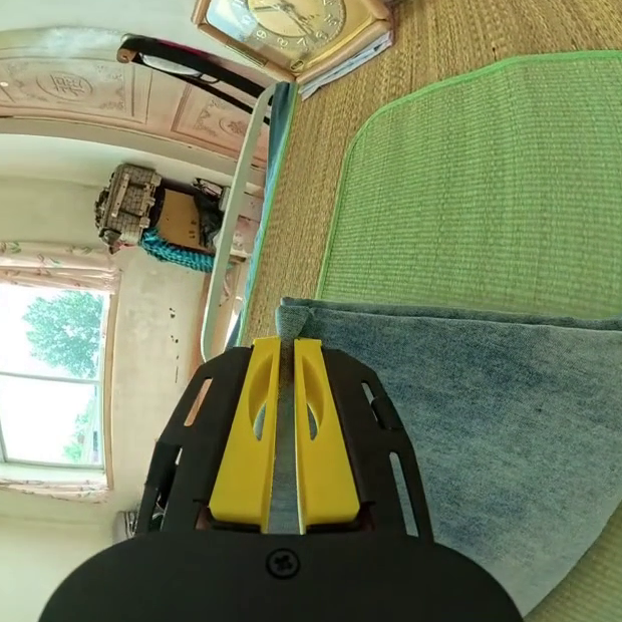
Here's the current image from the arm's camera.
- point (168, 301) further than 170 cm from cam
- Yes
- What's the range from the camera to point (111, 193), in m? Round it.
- 1.77 m
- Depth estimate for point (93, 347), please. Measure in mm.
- 2706 mm
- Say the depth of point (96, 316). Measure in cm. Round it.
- 267 cm
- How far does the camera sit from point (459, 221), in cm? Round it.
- 35 cm
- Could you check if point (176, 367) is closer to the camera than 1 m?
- No
